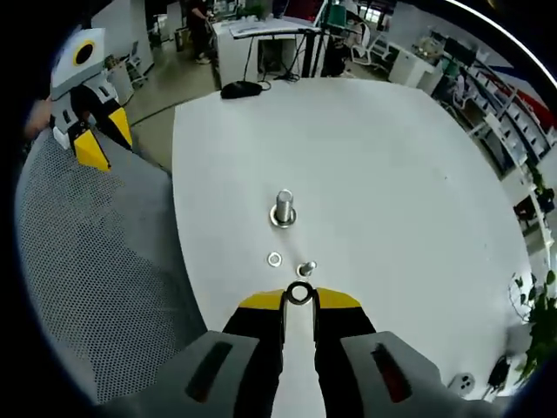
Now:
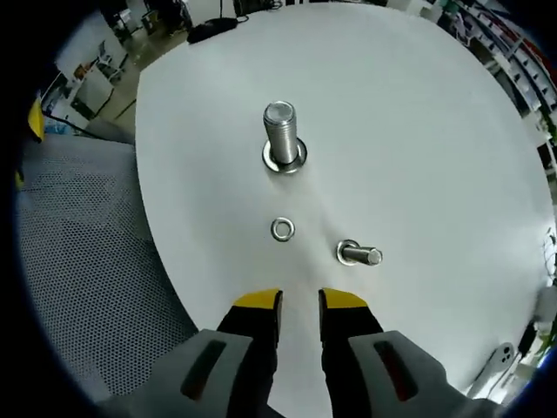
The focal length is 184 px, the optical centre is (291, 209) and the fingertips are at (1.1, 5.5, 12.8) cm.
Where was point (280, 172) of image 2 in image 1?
[278, 226]
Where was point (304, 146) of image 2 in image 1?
[294, 213]
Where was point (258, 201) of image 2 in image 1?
[261, 241]
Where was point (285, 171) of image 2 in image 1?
[281, 226]
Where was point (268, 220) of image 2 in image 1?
[265, 253]
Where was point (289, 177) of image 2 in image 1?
[283, 230]
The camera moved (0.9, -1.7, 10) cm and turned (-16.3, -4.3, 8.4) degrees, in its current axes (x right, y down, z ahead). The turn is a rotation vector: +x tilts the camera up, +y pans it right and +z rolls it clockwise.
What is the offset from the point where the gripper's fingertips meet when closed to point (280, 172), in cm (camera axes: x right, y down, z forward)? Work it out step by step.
Same point in image 1: (278, 226)
Lens distortion: small
Corrected for the turn = (278, 226) rotated by (16.3, 4.3, -8.4) degrees = (291, 174)
Parallax in x = 291 - 280 = 11 px
Pixels from centre = 291 - 291 = 0 px
Depth = (focal length * move right - pixels from centre * move ahead) / parallax = (184 * 0.9 - 0 * 10) / 11 = (165.6 - 0) / 11 = 165.6 / 11 = 15.1 cm
Right of the camera = (x - centre x) * depth / focal length = (280 - 291) * 15.1 / 184 = -0.9 cm
Down from the camera = (y - centre y) * depth / focal length = (172 - 209) * 15.1 / 184 = -3.0 cm
Offset = (right, down, depth) - fingertips = (-0.9, -3.0, 15.1) - (1.1, 5.5, 12.8) = (-2.0, -8.5, 2.3) cm
Would closing now pinch that exact spot? no
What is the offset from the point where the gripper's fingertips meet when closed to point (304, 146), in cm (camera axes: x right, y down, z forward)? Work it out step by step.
Same point in image 1: (294, 213)
Lens distortion: too large to triangulate
Estimated depth ~ 14.5 cm
Right of the camera ~ 1.1 cm
Down from the camera ~ -5.1 cm
Offset = (right, down, depth) - fingertips = (1.1, -5.1, 14.5) - (1.1, 5.5, 12.8) = (0.0, -10.6, 1.7) cm
Would closing now pinch that exact spot? no
